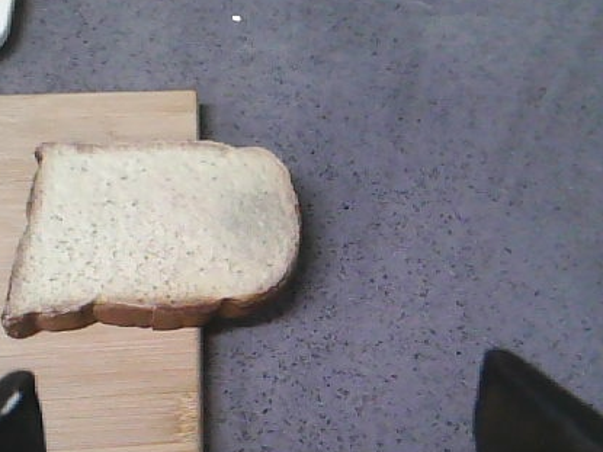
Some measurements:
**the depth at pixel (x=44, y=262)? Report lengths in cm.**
33.5 cm

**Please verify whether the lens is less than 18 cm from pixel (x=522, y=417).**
yes

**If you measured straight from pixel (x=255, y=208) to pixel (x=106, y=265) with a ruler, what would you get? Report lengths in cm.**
7.9 cm

